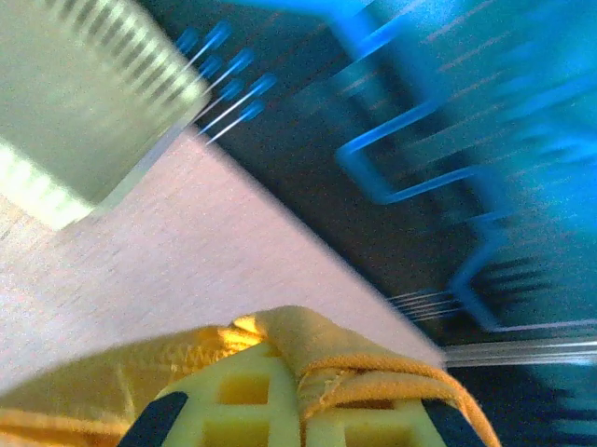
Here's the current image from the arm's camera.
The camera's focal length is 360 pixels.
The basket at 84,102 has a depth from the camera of 38.9 centimetres.
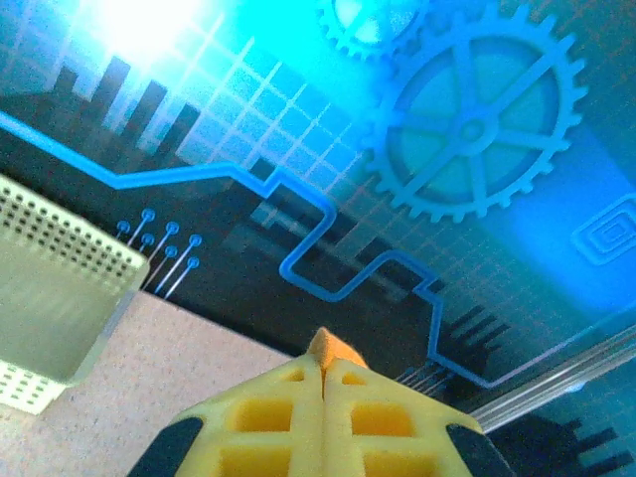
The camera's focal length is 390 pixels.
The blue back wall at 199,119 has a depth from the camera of 46.3 centimetres.
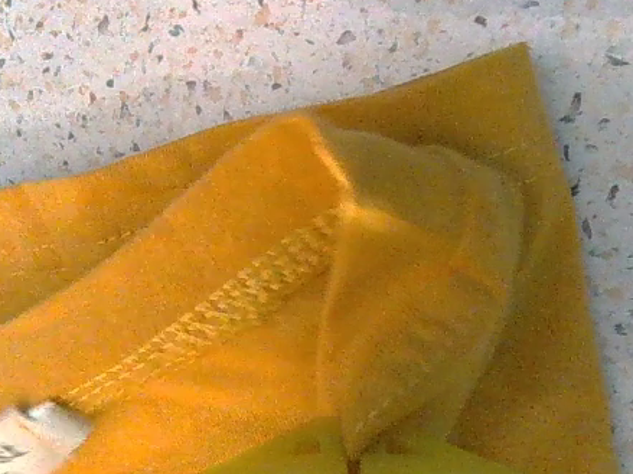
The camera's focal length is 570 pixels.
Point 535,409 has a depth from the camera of 10.2 centimetres.
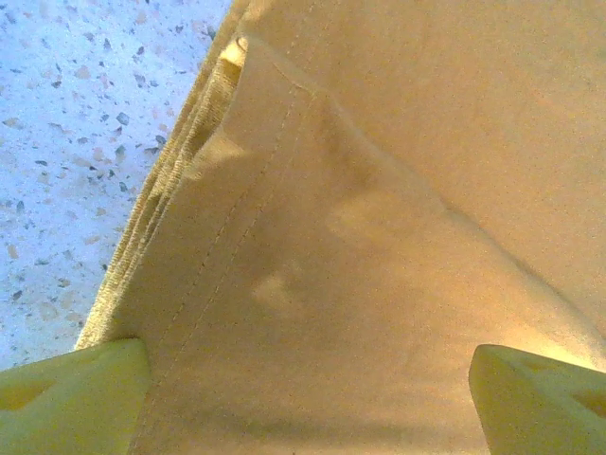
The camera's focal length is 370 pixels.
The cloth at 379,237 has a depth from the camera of 12.4 centimetres.
